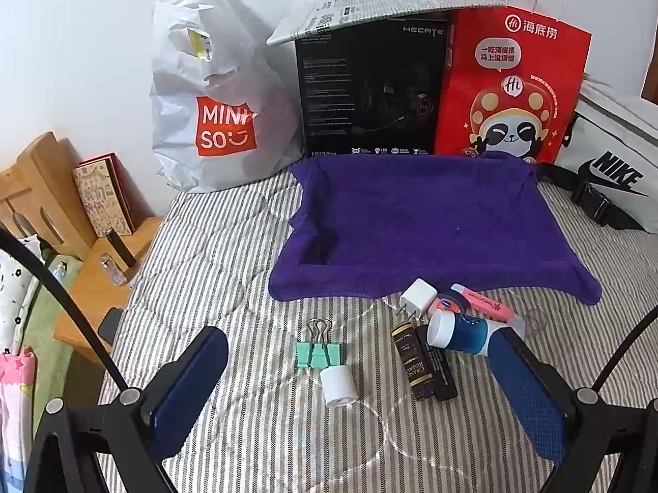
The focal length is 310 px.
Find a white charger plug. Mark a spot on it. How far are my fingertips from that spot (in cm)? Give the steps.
Where the fingertips would meet: pixel (357, 321), depth ≈ 13.1 cm
White charger plug: pixel (418, 294), depth ≈ 30.8 cm
Forward = object depth - fingertip depth = 30.8 - 13.1 = 17.7 cm
Right of the fingertips ≈ 6.0 cm
Down from the fingertips ≈ 2.0 cm
Distance = sqrt(forward^2 + right^2 + down^2) = sqrt(17.7^2 + 6.0^2 + 2.0^2) = 18.8 cm
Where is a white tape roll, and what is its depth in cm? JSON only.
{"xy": [337, 384], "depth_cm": 24.6}
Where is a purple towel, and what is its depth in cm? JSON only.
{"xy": [424, 222], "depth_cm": 40.2}
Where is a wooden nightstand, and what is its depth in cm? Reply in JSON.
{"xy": [93, 289], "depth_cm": 53.6}
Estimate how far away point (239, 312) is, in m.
0.322
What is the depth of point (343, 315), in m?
0.320
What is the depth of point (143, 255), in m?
0.600
